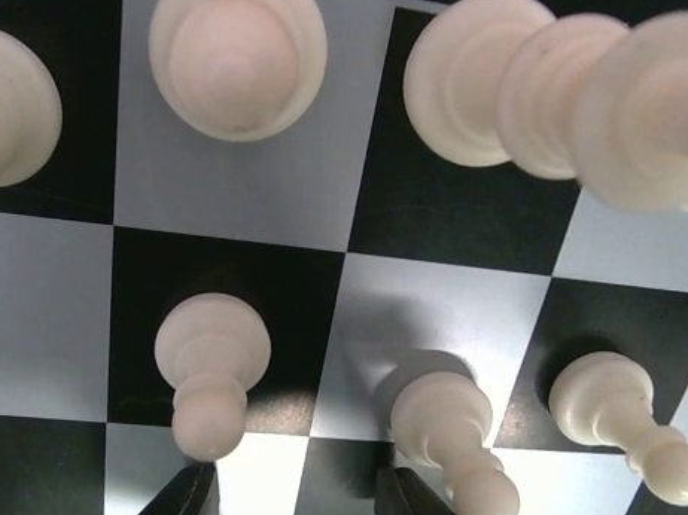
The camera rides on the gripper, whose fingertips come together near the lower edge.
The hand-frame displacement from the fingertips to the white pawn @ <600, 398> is 4.5 cm right, 2.0 cm up and 0.1 cm forward.
